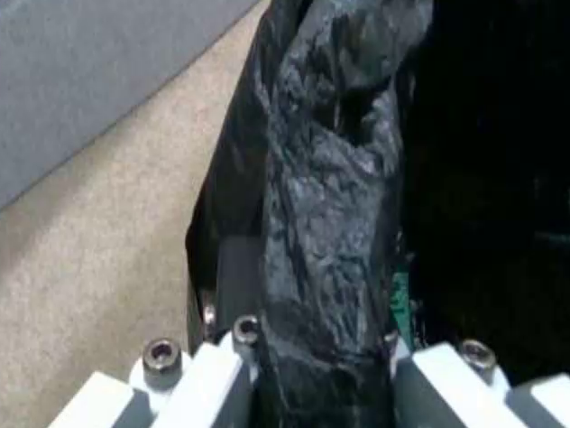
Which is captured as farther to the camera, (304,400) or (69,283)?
(69,283)

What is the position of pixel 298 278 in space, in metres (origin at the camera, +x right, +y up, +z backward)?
(0.003, -0.010, -0.095)

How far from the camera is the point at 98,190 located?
536 mm

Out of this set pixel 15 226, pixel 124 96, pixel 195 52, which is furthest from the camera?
pixel 195 52

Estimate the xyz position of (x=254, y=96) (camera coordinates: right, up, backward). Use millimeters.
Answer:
(-10, 28, -139)

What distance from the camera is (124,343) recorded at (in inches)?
17.58

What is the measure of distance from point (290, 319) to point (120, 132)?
548mm

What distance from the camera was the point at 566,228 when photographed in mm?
256

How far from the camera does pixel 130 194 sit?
538 mm

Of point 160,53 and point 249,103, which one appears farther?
point 160,53

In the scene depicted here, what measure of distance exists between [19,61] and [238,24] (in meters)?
0.356

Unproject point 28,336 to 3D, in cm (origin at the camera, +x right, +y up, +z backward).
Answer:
(-27.1, -9.7, -43.9)

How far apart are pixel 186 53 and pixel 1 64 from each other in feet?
0.874

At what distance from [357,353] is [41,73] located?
48.7 centimetres

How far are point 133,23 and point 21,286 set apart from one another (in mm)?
270

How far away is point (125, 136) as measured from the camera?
0.582m

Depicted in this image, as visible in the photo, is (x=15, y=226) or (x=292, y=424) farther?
(x=15, y=226)

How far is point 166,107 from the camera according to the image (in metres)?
0.613

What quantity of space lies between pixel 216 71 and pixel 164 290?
288mm

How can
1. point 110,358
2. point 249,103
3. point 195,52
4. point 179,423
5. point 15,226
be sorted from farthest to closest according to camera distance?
point 195,52, point 15,226, point 110,358, point 249,103, point 179,423

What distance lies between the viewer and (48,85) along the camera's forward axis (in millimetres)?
476

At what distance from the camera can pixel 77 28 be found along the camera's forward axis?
0.474 meters

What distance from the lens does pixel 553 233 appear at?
25.7cm
